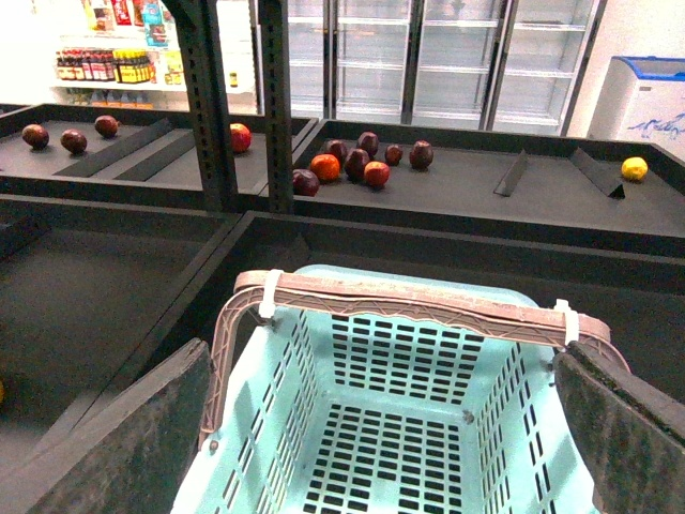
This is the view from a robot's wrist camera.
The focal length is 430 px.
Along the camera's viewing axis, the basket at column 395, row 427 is 55.1 cm out.
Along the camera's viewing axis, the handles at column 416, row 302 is 29.3 cm out.
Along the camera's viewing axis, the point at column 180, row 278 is 71.5 cm out.
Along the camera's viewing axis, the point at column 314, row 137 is 143.9 cm out.
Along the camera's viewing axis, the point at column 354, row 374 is 57.3 cm out.
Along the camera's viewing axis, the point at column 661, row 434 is 7.0 cm out.
